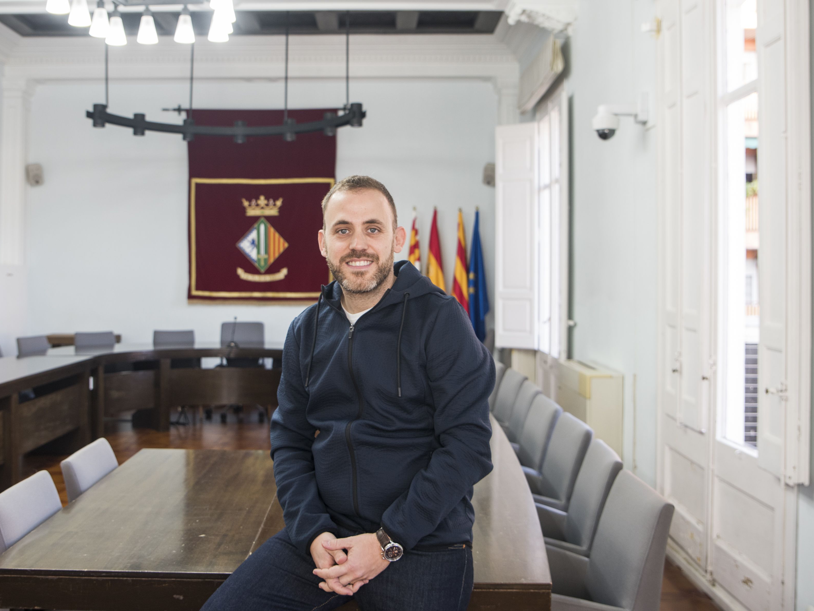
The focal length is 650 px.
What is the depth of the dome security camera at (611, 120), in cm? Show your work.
Opposite edges: (592, 126), (649, 108)
True size ~ 35.2 cm
Apparent size = sqrt((649 - 592)**2 + (126 - 108)**2) = 60 px
Distance from the camera = focal length * true size / apparent size = 650 * 35.2 / 60 = 381.3 cm
